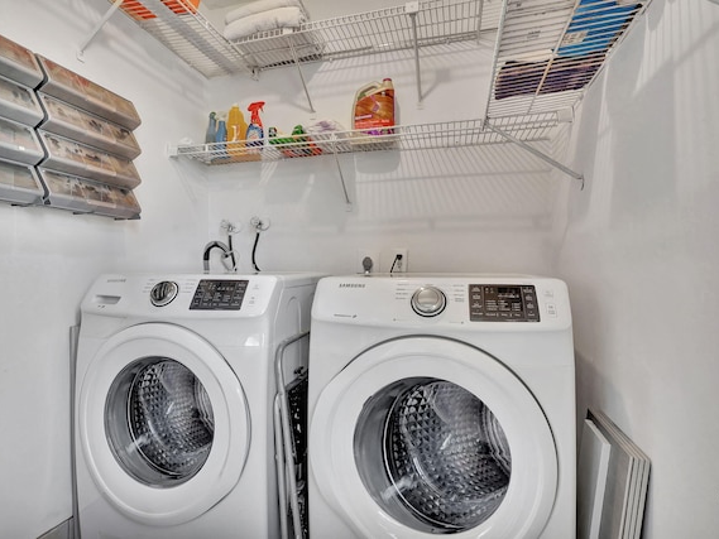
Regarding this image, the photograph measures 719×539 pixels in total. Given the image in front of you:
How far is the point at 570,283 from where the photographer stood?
59.0 inches

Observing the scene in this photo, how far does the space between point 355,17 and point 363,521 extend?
181 centimetres

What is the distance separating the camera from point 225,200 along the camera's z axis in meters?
2.18

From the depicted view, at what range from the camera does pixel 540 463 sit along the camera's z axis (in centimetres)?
95

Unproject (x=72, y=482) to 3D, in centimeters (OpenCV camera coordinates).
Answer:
(-103, 76, 135)

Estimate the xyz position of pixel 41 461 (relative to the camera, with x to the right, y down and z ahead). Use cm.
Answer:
(-106, 64, 125)

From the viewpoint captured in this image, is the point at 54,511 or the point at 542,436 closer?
the point at 542,436

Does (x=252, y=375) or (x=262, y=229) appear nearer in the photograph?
(x=252, y=375)

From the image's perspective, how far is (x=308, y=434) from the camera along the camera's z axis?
1126 millimetres

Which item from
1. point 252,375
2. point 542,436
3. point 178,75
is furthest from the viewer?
point 178,75

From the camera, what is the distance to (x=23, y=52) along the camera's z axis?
1.14 meters

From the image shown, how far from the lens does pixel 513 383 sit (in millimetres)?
977

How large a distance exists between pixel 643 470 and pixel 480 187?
129 cm

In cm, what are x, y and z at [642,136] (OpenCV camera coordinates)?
(69, -32, 95)

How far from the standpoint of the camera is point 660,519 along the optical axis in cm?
86

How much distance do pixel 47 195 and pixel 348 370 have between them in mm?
1093

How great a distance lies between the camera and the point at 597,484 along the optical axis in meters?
1.03

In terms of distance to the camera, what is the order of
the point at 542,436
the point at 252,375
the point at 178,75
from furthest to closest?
the point at 178,75 > the point at 252,375 > the point at 542,436

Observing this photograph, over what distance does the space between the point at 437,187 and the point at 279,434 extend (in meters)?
1.34

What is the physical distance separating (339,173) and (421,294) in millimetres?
1136

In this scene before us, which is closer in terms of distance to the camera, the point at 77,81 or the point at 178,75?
the point at 77,81

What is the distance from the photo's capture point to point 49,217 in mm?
1288

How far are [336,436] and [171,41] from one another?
6.41ft
